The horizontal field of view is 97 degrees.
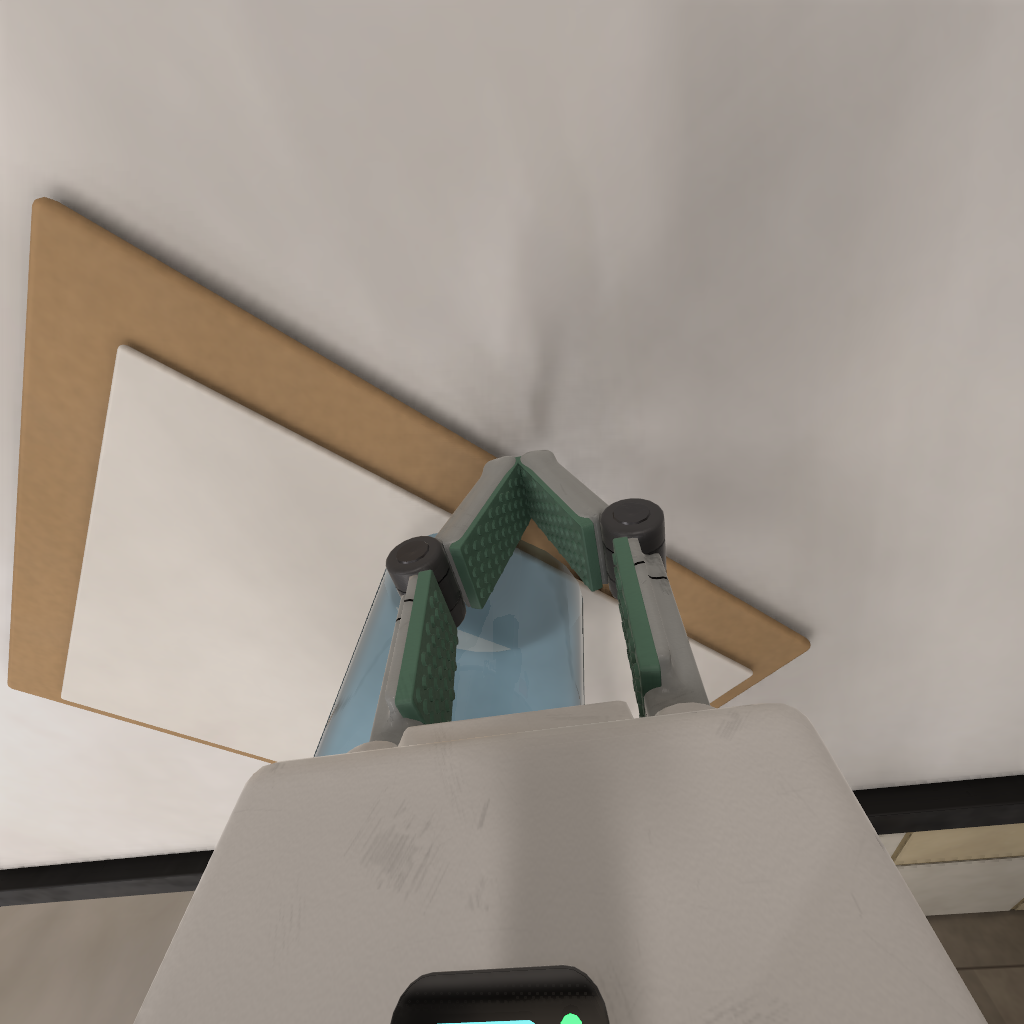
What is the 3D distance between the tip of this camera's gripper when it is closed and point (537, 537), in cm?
4.4

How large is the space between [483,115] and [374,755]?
0.519 feet

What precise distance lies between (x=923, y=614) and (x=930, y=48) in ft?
0.772

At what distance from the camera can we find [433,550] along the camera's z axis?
0.394 feet

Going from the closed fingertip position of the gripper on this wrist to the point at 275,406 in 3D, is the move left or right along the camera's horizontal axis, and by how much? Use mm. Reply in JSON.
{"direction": "left", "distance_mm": 91}

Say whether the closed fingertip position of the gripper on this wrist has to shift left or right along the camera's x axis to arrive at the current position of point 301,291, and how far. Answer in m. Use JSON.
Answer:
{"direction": "left", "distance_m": 0.075}

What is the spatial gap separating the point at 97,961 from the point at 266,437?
230.9 centimetres

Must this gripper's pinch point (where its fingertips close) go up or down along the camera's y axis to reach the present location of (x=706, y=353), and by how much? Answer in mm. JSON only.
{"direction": "up", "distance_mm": 51}

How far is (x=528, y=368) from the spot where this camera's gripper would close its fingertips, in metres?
0.047

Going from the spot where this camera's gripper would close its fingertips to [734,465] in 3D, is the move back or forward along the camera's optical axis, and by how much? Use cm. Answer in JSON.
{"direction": "forward", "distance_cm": 2.9}

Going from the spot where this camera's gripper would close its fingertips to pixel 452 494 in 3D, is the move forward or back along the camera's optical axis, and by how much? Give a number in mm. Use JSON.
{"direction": "forward", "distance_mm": 28}

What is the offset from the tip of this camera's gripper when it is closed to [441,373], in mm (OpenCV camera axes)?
(-31, -45, 8)

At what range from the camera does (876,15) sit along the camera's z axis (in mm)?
115

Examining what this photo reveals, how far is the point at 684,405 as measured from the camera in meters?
0.173

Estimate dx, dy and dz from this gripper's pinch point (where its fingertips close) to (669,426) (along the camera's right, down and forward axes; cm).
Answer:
(5.7, -2.8, 1.9)

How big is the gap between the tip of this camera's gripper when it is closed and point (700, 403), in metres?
0.077

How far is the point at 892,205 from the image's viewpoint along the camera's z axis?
137 millimetres

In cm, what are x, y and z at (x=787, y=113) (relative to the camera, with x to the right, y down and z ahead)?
(7.7, -11.1, 12.6)

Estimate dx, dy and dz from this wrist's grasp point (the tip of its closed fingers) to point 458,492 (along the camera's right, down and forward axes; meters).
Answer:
(-0.027, -0.002, 0.027)

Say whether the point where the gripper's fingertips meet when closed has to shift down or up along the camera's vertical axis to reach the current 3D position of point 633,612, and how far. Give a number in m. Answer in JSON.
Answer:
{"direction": "down", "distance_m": 0.026}
